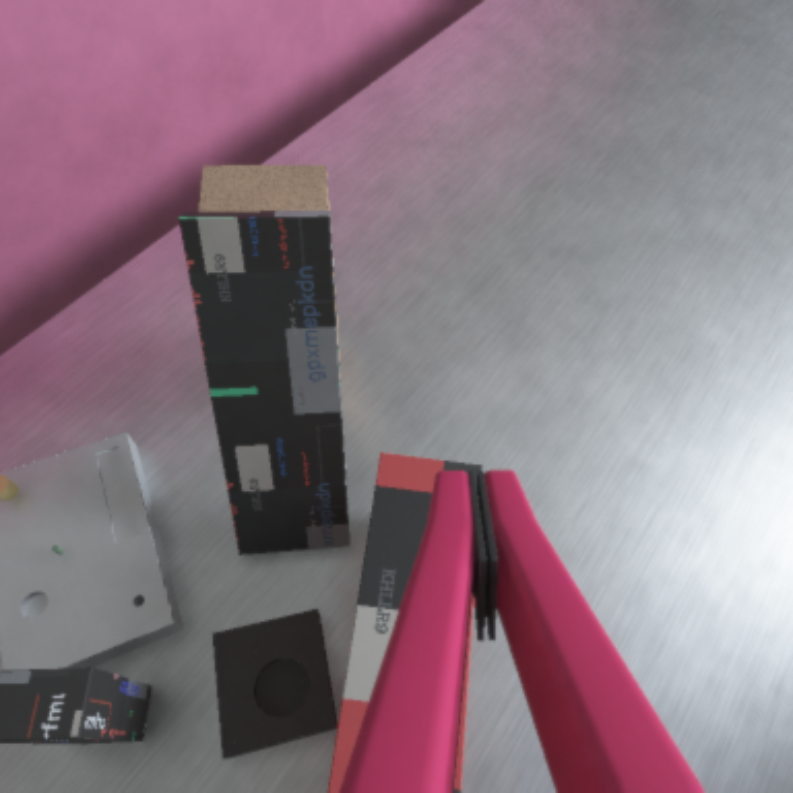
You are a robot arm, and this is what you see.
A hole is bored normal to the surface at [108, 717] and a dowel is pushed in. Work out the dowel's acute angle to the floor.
0 degrees.

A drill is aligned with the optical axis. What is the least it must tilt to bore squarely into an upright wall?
61 degrees.

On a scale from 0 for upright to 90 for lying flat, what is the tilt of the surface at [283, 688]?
90 degrees.

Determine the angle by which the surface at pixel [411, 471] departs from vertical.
90 degrees.

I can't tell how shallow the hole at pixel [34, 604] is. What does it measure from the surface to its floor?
0.7 centimeters.

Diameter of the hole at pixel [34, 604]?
1.7 centimeters.

